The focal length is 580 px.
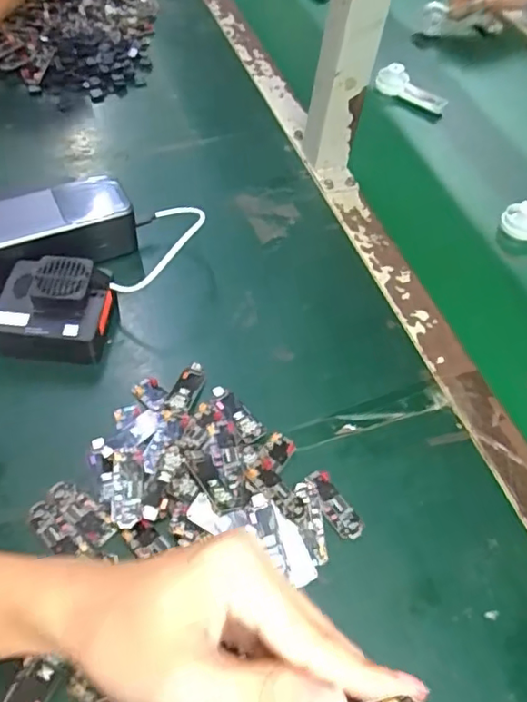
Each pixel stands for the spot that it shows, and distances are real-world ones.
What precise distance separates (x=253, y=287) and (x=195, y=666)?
0.336 metres

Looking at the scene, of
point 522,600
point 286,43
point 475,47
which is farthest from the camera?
point 286,43

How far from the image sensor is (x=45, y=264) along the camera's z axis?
17.42 inches

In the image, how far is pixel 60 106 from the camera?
2.104 feet

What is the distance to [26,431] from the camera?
0.411 metres

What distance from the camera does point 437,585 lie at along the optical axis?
14.59 inches

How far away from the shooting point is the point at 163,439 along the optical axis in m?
0.402

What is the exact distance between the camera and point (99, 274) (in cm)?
44.9

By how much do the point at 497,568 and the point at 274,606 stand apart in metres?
0.216

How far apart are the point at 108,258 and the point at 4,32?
36.3 cm

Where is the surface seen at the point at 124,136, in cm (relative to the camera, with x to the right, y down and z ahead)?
(-14.9, -22.9, 61.4)

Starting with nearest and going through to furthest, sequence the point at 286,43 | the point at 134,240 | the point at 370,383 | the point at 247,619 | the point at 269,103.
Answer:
the point at 247,619
the point at 370,383
the point at 134,240
the point at 269,103
the point at 286,43

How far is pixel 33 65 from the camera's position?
2.117ft

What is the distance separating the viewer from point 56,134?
1.997 feet

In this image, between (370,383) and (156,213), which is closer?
(370,383)

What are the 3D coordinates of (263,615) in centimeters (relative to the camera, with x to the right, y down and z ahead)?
(0.0, 10.2, 22.5)

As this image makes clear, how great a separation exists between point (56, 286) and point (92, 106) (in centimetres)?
30.5

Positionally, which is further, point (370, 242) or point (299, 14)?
point (299, 14)

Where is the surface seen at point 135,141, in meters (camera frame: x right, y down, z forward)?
(-0.136, -0.223, 0.611)

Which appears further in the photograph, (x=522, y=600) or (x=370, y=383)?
(x=370, y=383)

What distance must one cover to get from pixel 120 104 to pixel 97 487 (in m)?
0.455

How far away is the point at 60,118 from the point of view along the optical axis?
0.628m

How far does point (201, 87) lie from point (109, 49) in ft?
0.377
